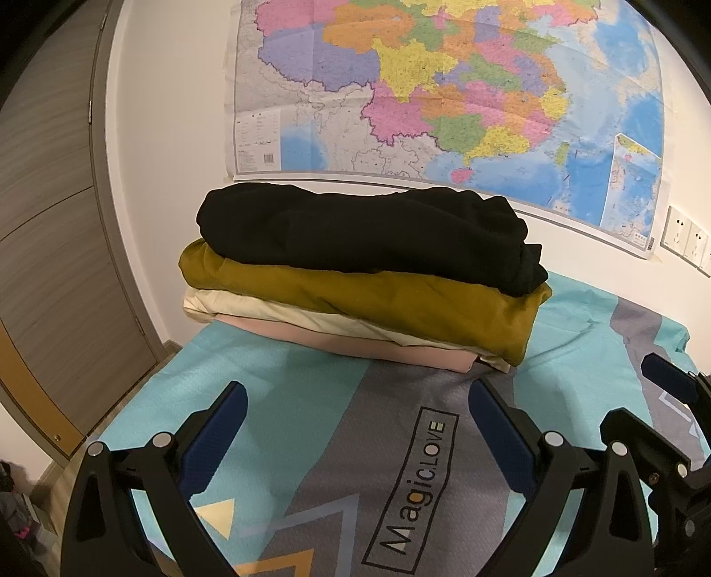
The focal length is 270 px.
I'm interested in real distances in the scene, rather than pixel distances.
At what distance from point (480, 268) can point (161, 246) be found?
1.077 m

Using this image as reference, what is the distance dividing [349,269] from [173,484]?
0.232 metres

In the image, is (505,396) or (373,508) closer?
(373,508)

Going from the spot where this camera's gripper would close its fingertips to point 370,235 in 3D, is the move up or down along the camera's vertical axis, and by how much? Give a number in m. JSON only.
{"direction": "up", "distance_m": 0.095}

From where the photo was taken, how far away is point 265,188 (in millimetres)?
332

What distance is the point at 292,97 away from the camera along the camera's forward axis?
42.1cm

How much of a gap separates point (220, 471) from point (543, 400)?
1.125ft

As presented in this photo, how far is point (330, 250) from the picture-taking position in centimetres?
26.0

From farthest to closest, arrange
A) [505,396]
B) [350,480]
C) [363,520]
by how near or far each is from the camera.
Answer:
[505,396]
[350,480]
[363,520]

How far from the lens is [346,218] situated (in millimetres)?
266

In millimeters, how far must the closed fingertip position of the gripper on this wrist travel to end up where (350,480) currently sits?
127

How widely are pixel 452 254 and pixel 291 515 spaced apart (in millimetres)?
257

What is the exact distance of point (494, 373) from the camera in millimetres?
289

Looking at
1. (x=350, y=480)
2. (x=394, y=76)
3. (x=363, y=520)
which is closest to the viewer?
(x=363, y=520)

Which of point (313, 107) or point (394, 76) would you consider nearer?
point (394, 76)

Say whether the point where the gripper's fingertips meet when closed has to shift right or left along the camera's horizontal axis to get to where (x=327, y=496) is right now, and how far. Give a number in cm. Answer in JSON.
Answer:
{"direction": "left", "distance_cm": 2.4}

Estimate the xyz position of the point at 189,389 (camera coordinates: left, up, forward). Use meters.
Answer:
(0.197, -0.104, 0.264)

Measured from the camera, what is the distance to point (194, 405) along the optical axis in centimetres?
24.7

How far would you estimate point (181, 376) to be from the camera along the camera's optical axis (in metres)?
0.280

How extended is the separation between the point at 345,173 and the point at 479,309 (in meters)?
0.374

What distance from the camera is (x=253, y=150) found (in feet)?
1.698

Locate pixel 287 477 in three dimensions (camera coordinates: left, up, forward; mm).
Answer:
(58, -147, 187)

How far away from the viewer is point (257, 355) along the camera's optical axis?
1.039 ft

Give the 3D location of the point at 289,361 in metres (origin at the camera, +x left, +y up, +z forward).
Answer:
(0.080, -0.072, 0.311)

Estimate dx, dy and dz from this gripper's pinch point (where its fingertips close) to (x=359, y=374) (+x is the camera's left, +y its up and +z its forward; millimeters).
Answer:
(-2, -47, 166)

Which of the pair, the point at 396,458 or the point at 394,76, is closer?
the point at 396,458

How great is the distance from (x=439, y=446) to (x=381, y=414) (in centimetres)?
6.6
